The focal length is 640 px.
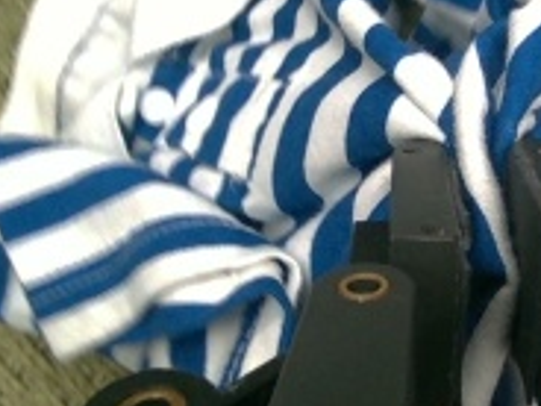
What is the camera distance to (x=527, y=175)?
0.280 feet

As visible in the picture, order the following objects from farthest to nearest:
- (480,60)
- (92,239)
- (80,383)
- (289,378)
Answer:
1. (80,383)
2. (92,239)
3. (480,60)
4. (289,378)

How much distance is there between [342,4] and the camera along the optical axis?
0.122m

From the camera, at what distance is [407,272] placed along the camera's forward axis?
0.077m

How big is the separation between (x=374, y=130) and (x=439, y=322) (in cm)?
4.8

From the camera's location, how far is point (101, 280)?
0.139 m

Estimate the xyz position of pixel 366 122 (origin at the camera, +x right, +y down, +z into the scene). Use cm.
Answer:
(1.8, -1.5, 11.7)

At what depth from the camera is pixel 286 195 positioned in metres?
0.142

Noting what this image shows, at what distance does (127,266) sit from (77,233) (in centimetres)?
1.6

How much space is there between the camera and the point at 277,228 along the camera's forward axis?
5.87 inches

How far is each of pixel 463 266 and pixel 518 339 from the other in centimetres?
1.7

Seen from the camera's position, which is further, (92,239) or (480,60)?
(92,239)

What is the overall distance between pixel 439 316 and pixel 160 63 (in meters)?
0.122

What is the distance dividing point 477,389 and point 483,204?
27 millimetres

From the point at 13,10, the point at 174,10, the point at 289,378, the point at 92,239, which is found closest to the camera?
the point at 289,378

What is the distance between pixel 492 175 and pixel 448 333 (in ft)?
0.098

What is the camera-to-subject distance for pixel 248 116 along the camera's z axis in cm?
15.7

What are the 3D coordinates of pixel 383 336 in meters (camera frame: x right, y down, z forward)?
(0.011, 0.013, 0.064)

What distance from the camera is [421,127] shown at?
105 millimetres

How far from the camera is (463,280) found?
76mm

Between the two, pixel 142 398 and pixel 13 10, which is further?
pixel 13 10

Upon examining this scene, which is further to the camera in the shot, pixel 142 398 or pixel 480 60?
pixel 480 60

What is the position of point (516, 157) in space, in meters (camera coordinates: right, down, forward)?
(0.037, -0.007, 0.091)
